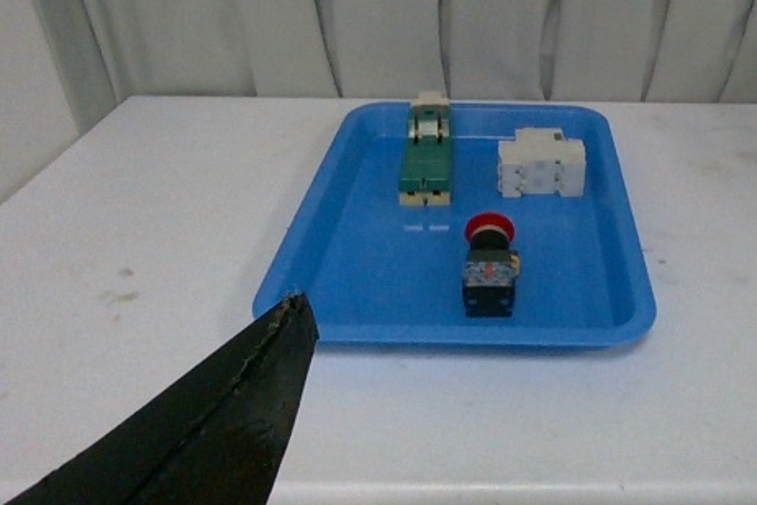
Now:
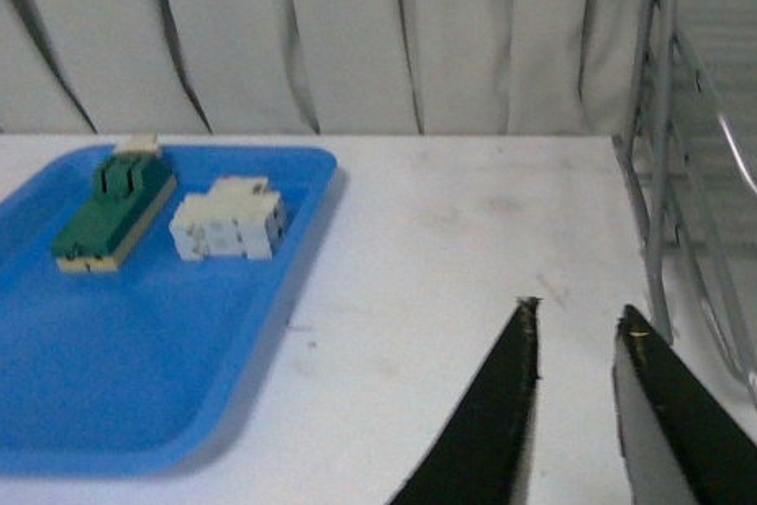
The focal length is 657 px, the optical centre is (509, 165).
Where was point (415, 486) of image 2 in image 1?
on the gripper
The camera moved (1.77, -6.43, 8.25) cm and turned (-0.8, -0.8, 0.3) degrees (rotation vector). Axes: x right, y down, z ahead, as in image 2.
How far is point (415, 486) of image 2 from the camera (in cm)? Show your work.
In image 1: it moves with the camera, so can't triangulate
Depth ≈ 6.4 cm
